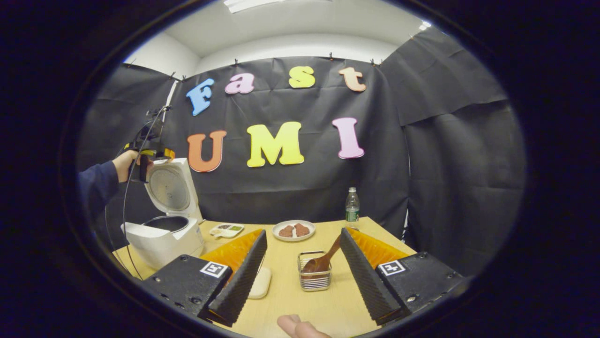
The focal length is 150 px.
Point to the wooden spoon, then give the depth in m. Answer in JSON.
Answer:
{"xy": [323, 261], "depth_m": 0.306}

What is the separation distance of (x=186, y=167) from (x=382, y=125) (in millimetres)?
1147

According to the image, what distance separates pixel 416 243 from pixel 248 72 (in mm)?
1990

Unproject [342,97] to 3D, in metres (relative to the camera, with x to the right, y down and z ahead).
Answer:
(0.292, -0.597, 0.914)

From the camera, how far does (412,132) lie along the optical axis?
0.78m

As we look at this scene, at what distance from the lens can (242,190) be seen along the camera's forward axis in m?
0.89

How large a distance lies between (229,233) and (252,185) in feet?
1.22

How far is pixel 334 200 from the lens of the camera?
2.981 feet

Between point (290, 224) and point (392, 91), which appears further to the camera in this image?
point (392, 91)

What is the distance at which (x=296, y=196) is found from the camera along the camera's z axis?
90.5 centimetres

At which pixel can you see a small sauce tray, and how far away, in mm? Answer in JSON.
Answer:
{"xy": [225, 229], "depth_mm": 668}

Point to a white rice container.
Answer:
(260,283)

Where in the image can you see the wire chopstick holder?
(314, 277)

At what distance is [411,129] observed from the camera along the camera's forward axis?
0.78 m

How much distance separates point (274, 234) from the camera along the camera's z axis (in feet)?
2.02

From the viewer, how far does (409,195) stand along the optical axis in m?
0.85

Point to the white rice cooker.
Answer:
[162,234]

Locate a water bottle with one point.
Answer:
[351, 209]

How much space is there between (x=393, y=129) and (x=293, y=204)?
2.959ft

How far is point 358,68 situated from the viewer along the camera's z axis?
3.023 feet

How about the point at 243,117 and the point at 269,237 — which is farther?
the point at 243,117

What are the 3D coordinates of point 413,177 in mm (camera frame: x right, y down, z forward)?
(761, 45, 812)
